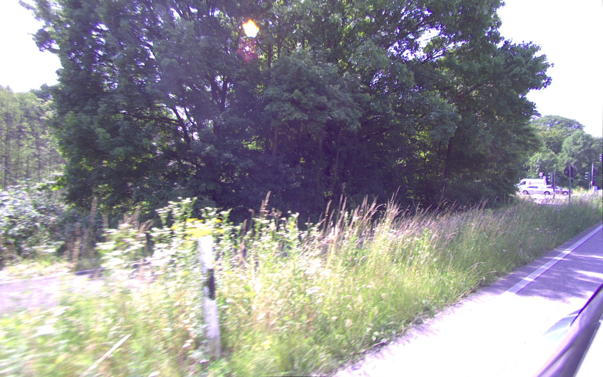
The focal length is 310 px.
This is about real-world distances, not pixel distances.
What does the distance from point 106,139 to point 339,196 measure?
35.2 ft

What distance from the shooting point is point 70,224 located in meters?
8.14

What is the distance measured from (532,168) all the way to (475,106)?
81404 mm

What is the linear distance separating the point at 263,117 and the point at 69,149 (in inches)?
220

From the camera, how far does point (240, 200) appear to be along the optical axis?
10.6 meters

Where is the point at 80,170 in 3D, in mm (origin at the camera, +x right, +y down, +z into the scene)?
(-7189, -450, 10310)

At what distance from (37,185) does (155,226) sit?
164 inches

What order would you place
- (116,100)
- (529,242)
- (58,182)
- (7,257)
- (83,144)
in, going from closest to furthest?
(7,257), (529,242), (116,100), (83,144), (58,182)

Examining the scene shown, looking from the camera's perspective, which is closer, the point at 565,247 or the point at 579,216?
the point at 565,247

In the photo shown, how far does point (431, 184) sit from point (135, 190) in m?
16.0

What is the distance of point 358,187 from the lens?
17.5m

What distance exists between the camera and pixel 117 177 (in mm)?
9171

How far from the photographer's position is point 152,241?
841 centimetres

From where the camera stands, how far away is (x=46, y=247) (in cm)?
684

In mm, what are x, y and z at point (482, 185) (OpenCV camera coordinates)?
(13076, 40, 22004)

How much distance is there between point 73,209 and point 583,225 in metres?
16.0

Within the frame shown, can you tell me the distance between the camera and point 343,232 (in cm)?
1089

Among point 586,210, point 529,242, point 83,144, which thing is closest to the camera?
point 529,242

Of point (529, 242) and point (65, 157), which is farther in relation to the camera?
point (65, 157)

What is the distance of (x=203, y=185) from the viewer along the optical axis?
30.8 ft

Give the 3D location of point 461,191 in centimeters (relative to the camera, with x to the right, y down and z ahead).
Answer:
(1162, 46, 2213)

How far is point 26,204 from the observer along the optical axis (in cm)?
762

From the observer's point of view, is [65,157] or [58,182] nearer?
[58,182]
